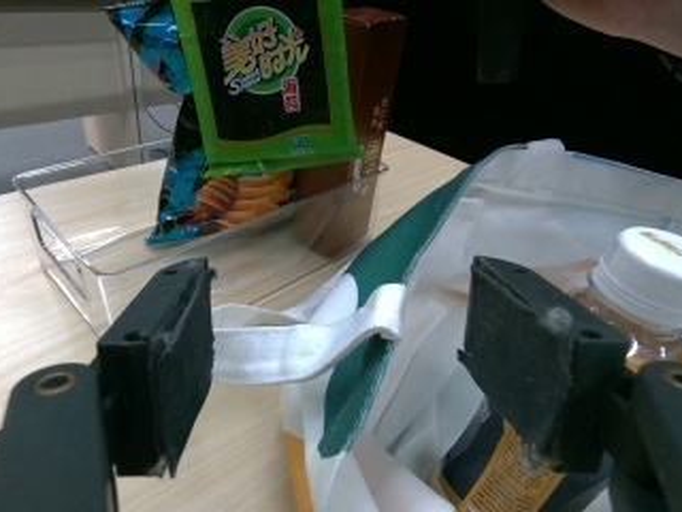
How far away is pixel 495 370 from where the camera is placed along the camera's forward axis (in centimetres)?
9.4

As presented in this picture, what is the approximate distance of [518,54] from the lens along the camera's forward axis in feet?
0.912

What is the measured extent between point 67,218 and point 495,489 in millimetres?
385

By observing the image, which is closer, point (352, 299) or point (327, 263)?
point (352, 299)

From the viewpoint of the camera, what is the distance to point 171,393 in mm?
72

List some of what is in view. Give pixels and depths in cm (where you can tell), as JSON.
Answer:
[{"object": "brown box", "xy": [365, 118], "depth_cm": 34.9}, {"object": "blue chip bag", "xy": [209, 182]}]

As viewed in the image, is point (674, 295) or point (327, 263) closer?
point (674, 295)

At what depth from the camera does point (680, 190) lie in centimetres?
29.8

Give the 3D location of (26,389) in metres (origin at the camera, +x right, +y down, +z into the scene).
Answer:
(-0.043, 0.018, 0.060)

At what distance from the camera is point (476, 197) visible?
0.941 feet

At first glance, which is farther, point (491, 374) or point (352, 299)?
point (352, 299)

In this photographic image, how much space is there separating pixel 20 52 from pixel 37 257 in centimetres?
128.9

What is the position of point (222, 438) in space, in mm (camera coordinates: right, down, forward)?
(-68, 104, 258)

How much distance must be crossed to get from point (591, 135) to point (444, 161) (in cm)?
58.9

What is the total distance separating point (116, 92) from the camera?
1530 millimetres

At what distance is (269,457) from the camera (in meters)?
0.254

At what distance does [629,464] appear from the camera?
0.067 m

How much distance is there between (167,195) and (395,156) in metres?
0.358
